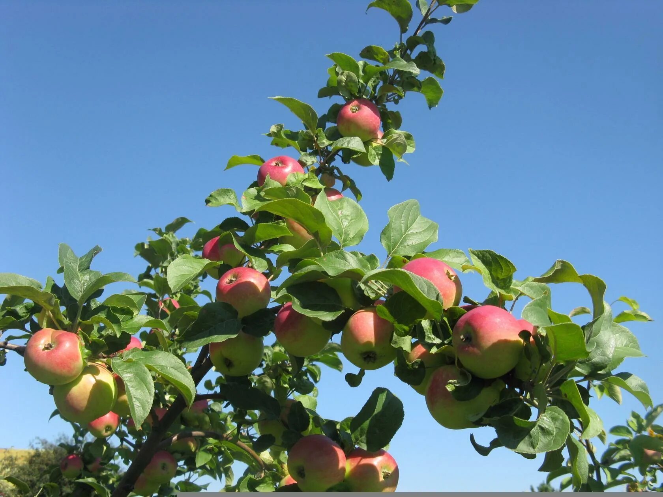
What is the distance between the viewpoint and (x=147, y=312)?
344cm

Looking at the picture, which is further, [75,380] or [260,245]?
[260,245]

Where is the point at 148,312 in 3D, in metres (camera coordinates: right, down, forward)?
(-1.11, 0.39, 3.34)

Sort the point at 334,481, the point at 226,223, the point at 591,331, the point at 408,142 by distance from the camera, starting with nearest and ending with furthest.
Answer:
the point at 591,331, the point at 334,481, the point at 226,223, the point at 408,142

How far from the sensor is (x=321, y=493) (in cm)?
138

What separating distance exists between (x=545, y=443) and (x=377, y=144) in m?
1.69

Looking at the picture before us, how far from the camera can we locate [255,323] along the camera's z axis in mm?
1909

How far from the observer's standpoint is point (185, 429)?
3100 mm

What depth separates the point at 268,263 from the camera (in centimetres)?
208

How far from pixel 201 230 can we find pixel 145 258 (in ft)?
2.28

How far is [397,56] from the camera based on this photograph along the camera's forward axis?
2646 millimetres

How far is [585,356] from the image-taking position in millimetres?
1220

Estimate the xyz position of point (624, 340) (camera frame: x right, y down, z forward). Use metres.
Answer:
(0.79, 0.25, 1.49)

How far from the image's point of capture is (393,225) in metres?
1.90

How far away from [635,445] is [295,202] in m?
2.24

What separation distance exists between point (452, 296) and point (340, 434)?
2.22ft

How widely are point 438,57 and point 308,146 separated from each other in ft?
2.61

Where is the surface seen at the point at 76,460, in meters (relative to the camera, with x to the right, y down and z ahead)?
(-1.76, 1.46, 3.77)

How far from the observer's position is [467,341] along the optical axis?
1.34m

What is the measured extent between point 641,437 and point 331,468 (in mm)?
1859

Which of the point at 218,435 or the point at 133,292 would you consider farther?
the point at 133,292

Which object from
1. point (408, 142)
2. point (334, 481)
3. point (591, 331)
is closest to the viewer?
point (591, 331)

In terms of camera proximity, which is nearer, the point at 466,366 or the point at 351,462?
the point at 466,366
